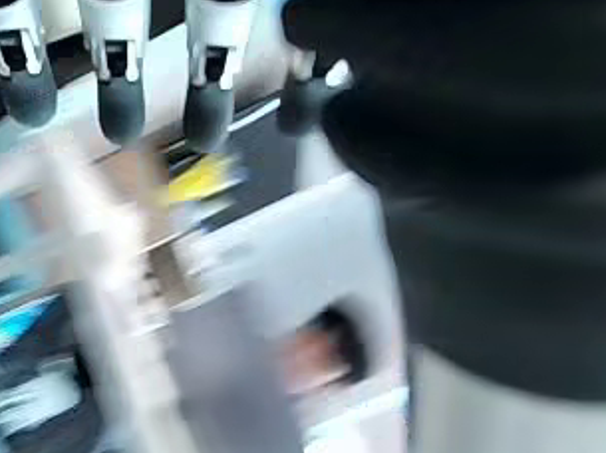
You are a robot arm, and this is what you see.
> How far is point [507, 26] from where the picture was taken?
approximately 6.7cm
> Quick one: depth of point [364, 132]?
approximately 7.7cm
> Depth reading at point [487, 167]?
approximately 7.4cm
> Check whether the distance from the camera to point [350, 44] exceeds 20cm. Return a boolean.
false
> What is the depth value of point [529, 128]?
approximately 7.1cm
